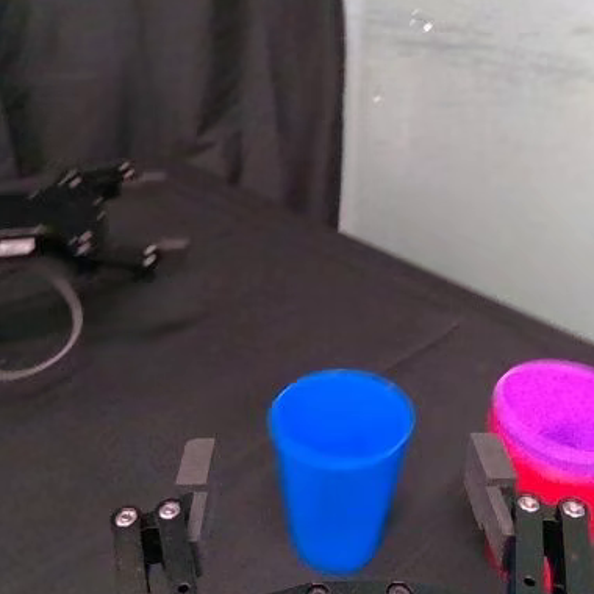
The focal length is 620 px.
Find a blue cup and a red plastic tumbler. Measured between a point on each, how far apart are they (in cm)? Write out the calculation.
Blue cup: at (339, 422), depth: about 31.8 cm
Red plastic tumbler: at (572, 429), depth: about 30.3 cm
Difference across the image: about 11.4 cm
Depth difference = 31.8 - 30.3 = 1.5 cm
Distance = sqrt(difference across the image^2 + depth difference^2) = sqrt(11.4^2 + 1.5^2) = 11.5 cm
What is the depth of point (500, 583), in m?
0.29
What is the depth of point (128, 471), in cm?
35.8
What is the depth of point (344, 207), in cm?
106.6
